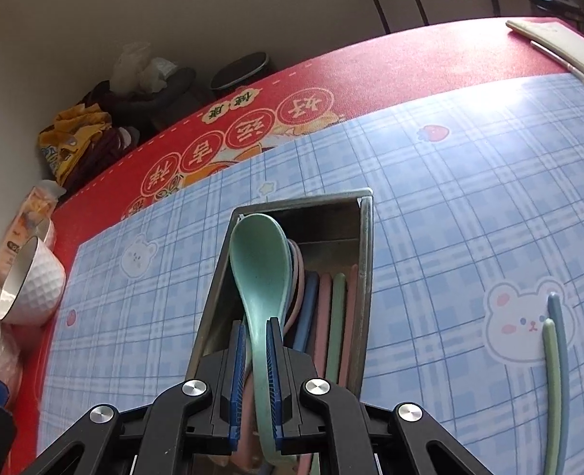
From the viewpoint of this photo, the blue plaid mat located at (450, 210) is 18.4 centimeters away.
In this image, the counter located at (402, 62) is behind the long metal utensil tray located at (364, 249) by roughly 16.3 centimeters.
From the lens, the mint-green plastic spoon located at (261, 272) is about 17.3 centimeters away.
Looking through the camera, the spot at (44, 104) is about 72.2 centimeters away.
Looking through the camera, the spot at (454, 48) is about 29.3 centimeters away.
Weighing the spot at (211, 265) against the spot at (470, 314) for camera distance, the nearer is the spot at (470, 314).
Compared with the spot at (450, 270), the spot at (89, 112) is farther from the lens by 55.6 centimeters.
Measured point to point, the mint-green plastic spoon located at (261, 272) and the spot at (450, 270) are 11.6 centimeters apart.
